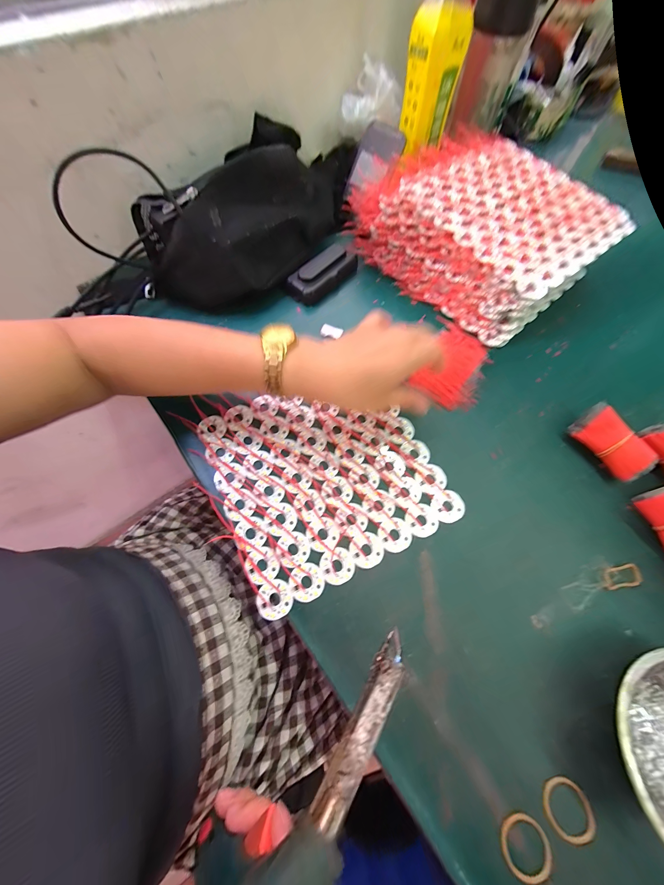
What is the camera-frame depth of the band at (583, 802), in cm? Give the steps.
Edges: (549, 778), (588, 844)
Physical span parallel to the image plane ≈ 5.4 cm
Span in pixels = sqrt((588 - 549)^2 + (844 - 778)^2) = 77 px
Focal length ≈ 290 px
Distance = focal length * physical span / span in pixels = 290 * 5.4 / 77 = 20.3 cm
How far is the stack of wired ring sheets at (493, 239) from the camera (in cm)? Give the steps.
Edges: (350, 198), (635, 228)
Physical span parallel to the image plane ≈ 38.9 cm
Span in pixels = sqrt((635 - 350)^2 + (228 - 198)^2) = 287 px
Distance = focal length * physical span / span in pixels = 290 * 38.9 / 287 = 39.3 cm
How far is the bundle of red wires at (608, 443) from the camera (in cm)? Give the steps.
Edges: (587, 412), (646, 473)
Physical span parallel to the image plane ≈ 8.8 cm
Span in pixels = sqrt((646 - 587)^2 + (473 - 412)^2) = 85 px
Distance = focal length * physical span / span in pixels = 290 * 8.8 / 85 = 30.0 cm
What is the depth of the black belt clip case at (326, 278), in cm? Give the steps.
Edges: (293, 298), (354, 253)
Physical span parallel to the image plane ≈ 10.3 cm
Span in pixels = sqrt((354 - 293)^2 + (298 - 253)^2) = 76 px
Distance = focal length * physical span / span in pixels = 290 * 10.3 / 76 = 39.3 cm
